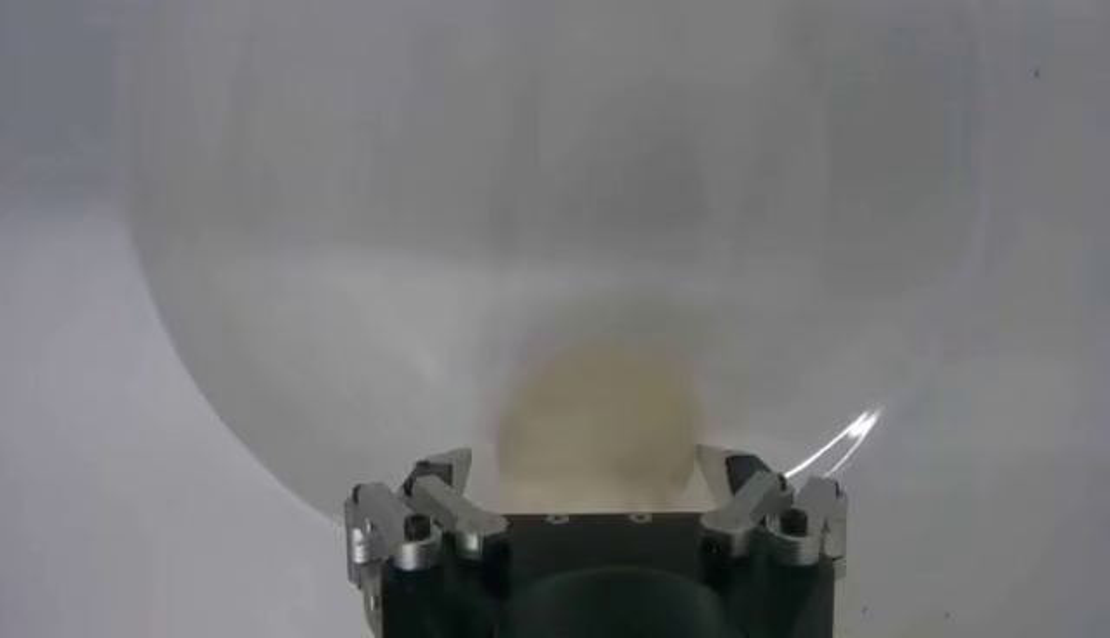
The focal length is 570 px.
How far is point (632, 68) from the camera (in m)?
0.22
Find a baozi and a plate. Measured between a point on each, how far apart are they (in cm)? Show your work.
Baozi: at (599, 425), depth ≈ 24.0 cm
Plate: at (349, 262), depth ≈ 22.4 cm
Gap in the image plane ≈ 11.9 cm
Depth gap = 24.0 - 22.4 = 1.6 cm
Straight-line distance = √(gap in the image plane² + depth gap²) = √(11.9² + 1.6²) = 12.0 cm
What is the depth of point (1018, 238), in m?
0.24
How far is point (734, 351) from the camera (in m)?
0.24
